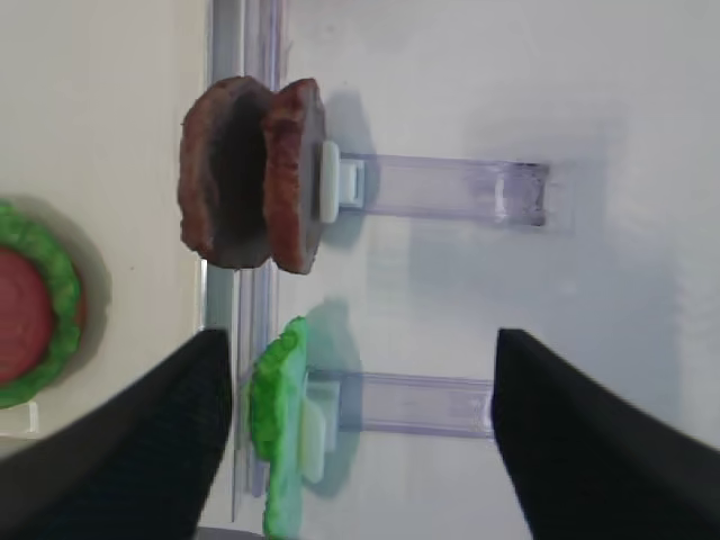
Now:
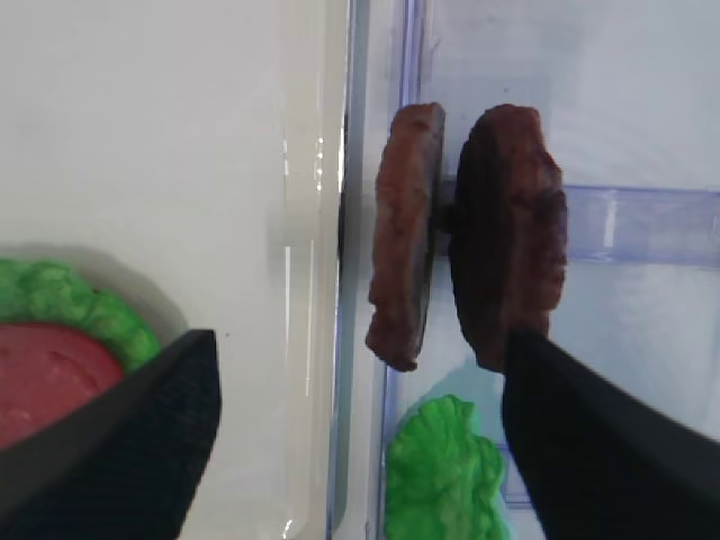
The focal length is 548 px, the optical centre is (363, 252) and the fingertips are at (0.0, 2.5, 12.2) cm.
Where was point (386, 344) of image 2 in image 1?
[191, 235]
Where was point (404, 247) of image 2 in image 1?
[191, 160]
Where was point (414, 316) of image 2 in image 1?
[206, 211]
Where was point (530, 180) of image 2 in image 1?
[276, 114]
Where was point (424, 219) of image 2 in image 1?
[205, 142]
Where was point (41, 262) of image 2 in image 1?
out of view
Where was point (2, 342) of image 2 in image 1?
out of view
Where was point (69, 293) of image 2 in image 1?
[7, 221]
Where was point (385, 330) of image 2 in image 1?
[188, 223]
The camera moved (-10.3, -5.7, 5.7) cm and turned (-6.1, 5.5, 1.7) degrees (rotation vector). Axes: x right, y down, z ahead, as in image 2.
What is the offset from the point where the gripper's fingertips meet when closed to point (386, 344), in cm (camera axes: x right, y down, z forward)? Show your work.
Match in image 1: (191, 235)
Lens distortion: small
Without the rotation = (191, 235) rotated by (6.1, -5.5, -1.7) degrees = (128, 181)
Parallax in x = 128 - 386 = -258 px
Pixels from centre = 128 - 363 = -235 px
Depth = (focal length * move right - pixels from centre * move ahead) / parallax = (548 * (-10.3) - (-235) * 5.7) / (-258) = (-5644.4 - (-1339.5)) / (-258) = -4304.9 / (-258) = 16.7 cm
Right of the camera = (x - centre x) * depth / focal length = (386 - 363) * 16.7 / 548 = 0.7 cm
Down from the camera = (y - centre y) * depth / focal length = (344 - 252) * 16.7 / 548 = 2.8 cm
Offset = (right, down, depth) - fingertips = (0.7, 2.8, 16.7) - (0.0, 2.5, 12.2) = (0.7, 0.3, 4.5) cm
Between the fingers? no
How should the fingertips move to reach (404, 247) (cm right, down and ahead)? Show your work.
Match in image 1: (191, 160)
Lens distortion: small
Without the rotation = (191, 160) rotated by (6.1, -5.5, -1.7) degrees = (122, 100)
Parallax in x = 122 - 404 = -282 px
Pixels from centre = 122 - 363 = -241 px
Depth = (focal length * move right - pixels from centre * move ahead) / parallax = (548 * (-10.3) - (-241) * 5.7) / (-282) = (-5644.4 - (-1373.7)) / (-282) = -4270.7 / (-282) = 15.1 cm
Right of the camera = (x - centre x) * depth / focal length = (404 - 363) * 15.1 / 548 = 1.1 cm
Down from the camera = (y - centre y) * depth / focal length = (247 - 252) * 15.1 / 548 = -0.1 cm
Offset = (right, down, depth) - fingertips = (1.1, -0.1, 15.1) - (0.0, 2.5, 12.2) = (1.1, -2.6, 2.9) cm
Between the fingers? no
